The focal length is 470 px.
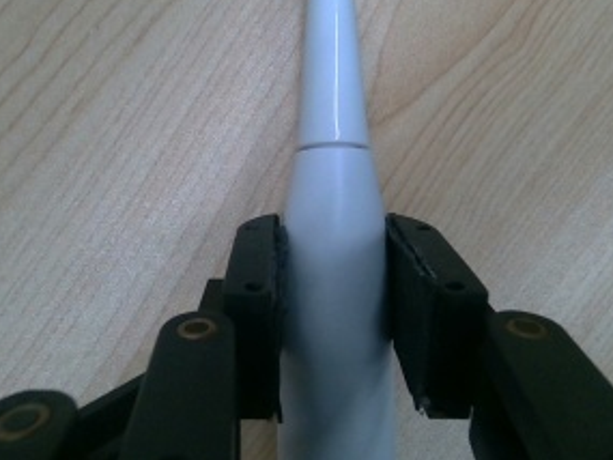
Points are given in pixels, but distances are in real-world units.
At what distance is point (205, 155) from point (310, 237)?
0.039 m

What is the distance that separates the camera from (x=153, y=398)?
0.056 metres

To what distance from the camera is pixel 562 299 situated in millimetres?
120

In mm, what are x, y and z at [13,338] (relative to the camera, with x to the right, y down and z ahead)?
(-69, 26, 107)

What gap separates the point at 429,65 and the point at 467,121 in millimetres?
17

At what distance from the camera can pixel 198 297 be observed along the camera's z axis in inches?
4.39

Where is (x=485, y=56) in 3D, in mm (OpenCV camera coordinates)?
(45, -44, 119)

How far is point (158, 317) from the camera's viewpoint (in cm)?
11.1

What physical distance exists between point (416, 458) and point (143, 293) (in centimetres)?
7.8

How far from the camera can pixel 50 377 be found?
0.108m

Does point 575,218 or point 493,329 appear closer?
point 493,329

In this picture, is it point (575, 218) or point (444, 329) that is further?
point (575, 218)

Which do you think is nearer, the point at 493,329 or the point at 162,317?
the point at 493,329

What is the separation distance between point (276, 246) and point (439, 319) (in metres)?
0.033

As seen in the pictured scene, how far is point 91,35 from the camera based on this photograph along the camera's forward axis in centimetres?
10.9

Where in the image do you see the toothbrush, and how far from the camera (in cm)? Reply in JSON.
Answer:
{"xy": [334, 252], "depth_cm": 8.8}

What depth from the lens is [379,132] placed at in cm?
11.6

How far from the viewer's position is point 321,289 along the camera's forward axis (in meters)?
0.087
